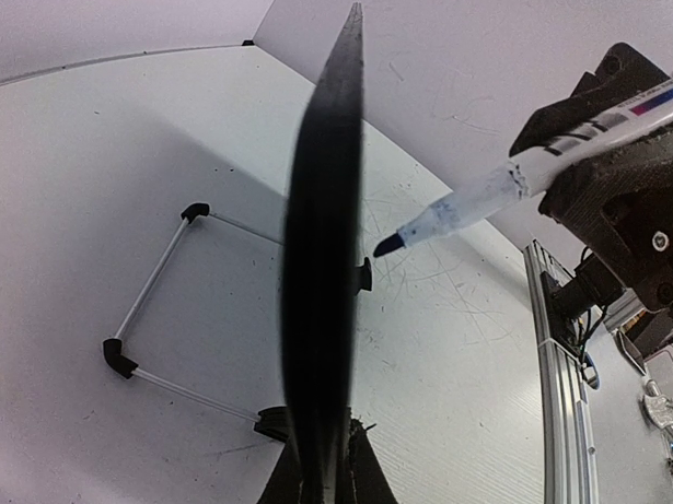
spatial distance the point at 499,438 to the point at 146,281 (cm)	34.2
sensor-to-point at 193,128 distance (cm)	37.8
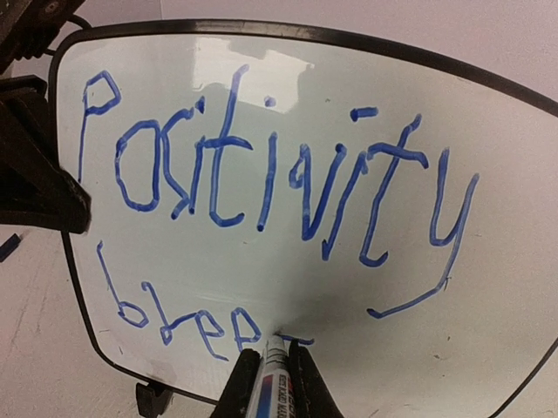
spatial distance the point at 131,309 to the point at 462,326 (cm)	18.3
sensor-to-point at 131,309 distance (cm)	15.7
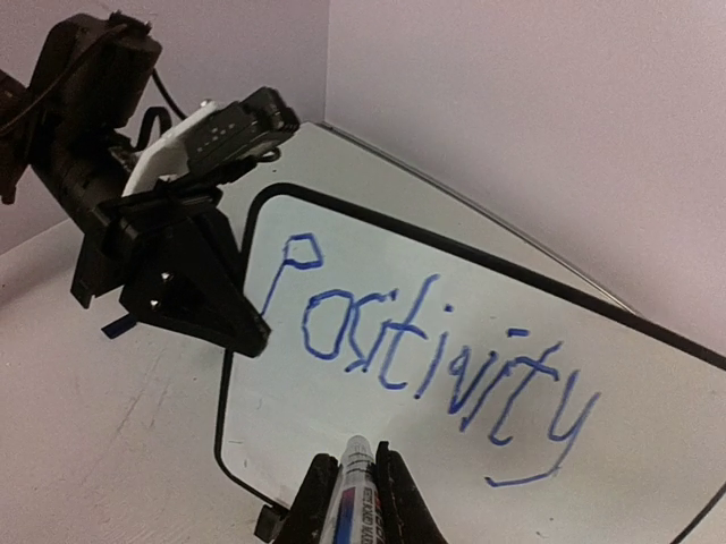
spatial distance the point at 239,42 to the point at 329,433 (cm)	62.6
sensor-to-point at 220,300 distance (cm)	19.9
